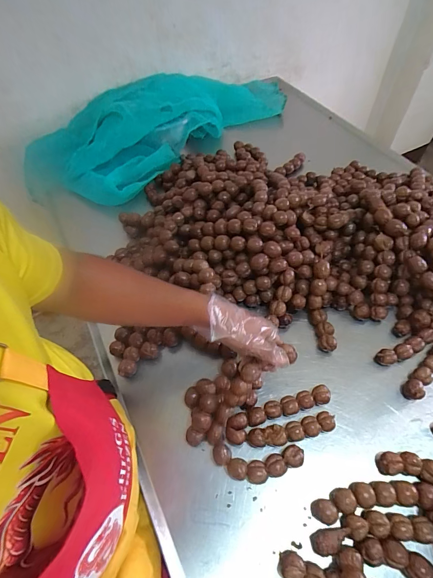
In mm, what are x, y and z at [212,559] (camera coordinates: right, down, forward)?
(-6, 431, 496)

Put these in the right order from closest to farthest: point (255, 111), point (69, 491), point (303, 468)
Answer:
1. point (69, 491)
2. point (303, 468)
3. point (255, 111)

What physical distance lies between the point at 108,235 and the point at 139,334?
1.618 ft

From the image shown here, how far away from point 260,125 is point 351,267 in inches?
30.69

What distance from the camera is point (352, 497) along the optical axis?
0.51 metres

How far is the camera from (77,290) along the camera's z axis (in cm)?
47.6

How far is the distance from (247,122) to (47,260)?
1.10 metres

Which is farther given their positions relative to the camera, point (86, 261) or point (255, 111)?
point (255, 111)

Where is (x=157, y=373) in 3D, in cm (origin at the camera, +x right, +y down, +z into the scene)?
(-13.1, 18.8, 69.6)

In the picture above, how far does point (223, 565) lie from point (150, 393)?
32.7 centimetres

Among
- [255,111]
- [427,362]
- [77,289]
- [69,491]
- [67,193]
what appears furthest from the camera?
[255,111]

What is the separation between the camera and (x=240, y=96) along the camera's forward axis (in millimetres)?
1173

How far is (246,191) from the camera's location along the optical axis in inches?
33.82

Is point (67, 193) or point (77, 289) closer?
point (77, 289)

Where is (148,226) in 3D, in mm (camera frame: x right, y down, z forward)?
(-187, -172, 862)

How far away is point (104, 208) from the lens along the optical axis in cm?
100.6

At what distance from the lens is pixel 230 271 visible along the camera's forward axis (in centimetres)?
69.7

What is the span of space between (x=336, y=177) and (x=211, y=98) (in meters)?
0.51

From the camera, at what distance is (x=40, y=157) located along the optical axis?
1.08 m

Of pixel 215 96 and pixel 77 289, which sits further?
pixel 215 96

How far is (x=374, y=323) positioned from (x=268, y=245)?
1.014 feet

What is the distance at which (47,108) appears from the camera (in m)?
1.12

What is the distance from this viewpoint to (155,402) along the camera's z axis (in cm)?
69.1
